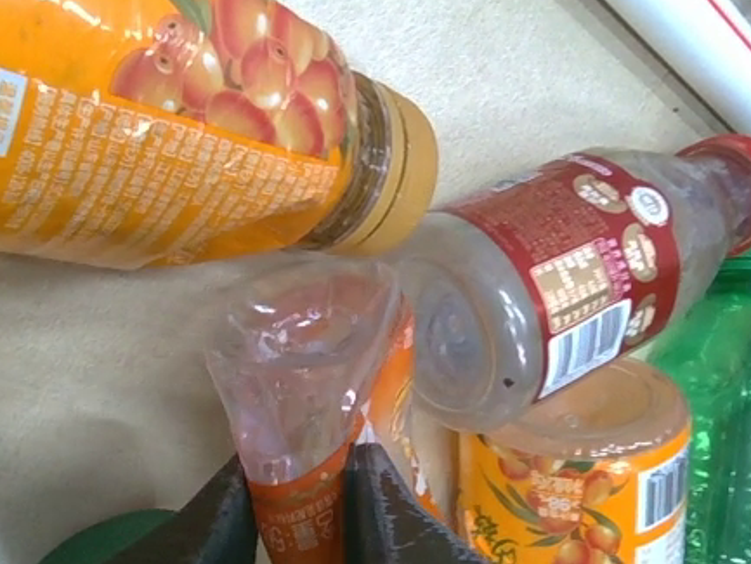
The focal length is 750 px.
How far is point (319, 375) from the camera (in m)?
0.13
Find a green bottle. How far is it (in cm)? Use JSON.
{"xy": [731, 353], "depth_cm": 25.8}
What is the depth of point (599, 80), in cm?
24.4
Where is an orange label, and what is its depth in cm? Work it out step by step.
Pixel: (571, 523)
Edges: (463, 521), (684, 521)
Span in the image = 684 - 463 = 221 px
Real span: about 6.1 cm
Distance from the camera = focal length * real span / span in the image = 750 * 6.1 / 221 = 20.7 cm
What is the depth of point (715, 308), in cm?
27.0
